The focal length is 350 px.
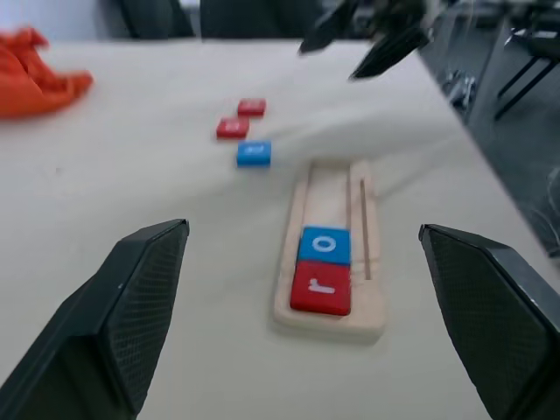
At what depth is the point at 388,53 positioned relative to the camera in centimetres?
30.0

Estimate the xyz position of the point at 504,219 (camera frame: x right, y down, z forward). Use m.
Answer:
(0.159, 0.005, 0.240)

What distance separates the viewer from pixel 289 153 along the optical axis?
0.314 meters

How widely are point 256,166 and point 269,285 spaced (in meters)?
0.130

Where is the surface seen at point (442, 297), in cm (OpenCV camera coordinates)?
(4.3, 2.3, 9.1)

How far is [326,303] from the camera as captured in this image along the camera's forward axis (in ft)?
0.568

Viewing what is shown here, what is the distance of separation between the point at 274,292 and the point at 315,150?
16.4 centimetres

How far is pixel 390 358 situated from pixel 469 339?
3.80 inches

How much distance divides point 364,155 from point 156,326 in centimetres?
26.6

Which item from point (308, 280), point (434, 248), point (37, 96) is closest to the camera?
point (434, 248)

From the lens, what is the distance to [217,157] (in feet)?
1.027

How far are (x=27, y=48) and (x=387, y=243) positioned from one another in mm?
484

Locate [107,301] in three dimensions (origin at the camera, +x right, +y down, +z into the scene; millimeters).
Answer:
(-31, 16, 61)

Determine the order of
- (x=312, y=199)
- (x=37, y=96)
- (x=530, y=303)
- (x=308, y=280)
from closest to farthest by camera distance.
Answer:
1. (x=530, y=303)
2. (x=308, y=280)
3. (x=312, y=199)
4. (x=37, y=96)

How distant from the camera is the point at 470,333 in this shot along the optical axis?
76 millimetres

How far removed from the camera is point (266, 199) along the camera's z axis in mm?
260

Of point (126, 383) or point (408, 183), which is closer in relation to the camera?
point (126, 383)

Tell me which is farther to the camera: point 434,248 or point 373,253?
point 373,253

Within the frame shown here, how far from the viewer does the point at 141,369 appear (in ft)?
0.226

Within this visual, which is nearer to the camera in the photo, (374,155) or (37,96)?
(374,155)

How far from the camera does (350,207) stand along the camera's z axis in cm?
24.1

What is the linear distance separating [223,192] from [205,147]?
8.0 centimetres

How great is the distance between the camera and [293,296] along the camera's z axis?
0.176m
